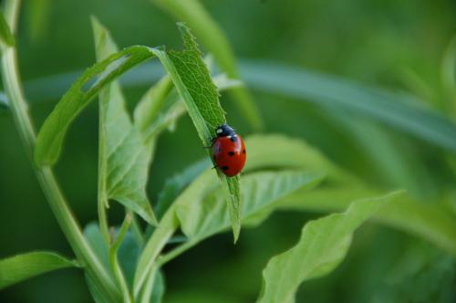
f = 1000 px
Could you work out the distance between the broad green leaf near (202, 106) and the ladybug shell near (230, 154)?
About 2.8 cm.
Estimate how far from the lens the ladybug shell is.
About 14.3 cm.
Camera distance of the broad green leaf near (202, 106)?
About 11.6 cm.
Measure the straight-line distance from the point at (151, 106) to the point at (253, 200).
About 2.1 cm.
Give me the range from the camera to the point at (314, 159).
About 18.9 cm.
